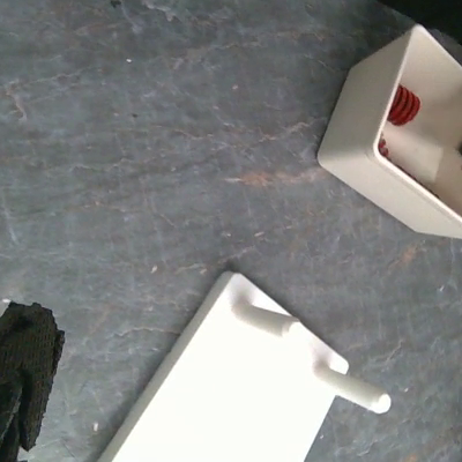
Q1. Left or right: which way must the jaws travel to line up with the white bin at x=384, y=169?
A1. right

Q2. Distance from the jaw tips to the white bin at x=384, y=169 along the approach axis, in millimetres?
A2. 208

